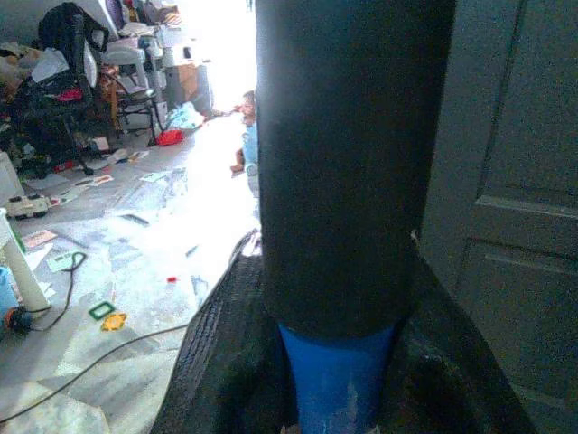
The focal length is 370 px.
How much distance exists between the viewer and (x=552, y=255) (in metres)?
0.650

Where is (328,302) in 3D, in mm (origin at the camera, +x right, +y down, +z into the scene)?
(6, 14, 57)

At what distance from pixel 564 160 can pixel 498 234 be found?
0.535ft

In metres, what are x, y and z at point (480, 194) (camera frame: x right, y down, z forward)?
(0.340, -0.030, 0.655)

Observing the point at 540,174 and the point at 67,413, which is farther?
the point at 67,413

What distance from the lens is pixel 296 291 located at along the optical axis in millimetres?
59

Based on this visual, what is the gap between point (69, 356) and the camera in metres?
1.172

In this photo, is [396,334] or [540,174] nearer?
[396,334]

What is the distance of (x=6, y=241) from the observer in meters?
1.195

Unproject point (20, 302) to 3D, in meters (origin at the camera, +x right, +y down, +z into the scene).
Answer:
(-1.028, 0.346, 1.391)

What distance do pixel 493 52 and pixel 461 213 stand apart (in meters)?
0.276

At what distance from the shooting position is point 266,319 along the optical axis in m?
0.063

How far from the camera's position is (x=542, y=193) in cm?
61.2

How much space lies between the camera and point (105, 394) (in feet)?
3.432

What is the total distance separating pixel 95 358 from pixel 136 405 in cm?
25.4

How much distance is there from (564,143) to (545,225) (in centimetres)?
14.5

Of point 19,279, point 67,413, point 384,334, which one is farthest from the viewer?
point 19,279

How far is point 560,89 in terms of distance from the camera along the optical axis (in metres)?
0.540

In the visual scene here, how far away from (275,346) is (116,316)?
144.9cm

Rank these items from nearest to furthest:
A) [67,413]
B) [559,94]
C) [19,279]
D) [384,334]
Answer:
[384,334] < [559,94] < [67,413] < [19,279]

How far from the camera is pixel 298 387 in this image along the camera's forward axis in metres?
0.066

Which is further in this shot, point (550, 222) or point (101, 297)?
point (101, 297)

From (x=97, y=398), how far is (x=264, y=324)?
1230 millimetres
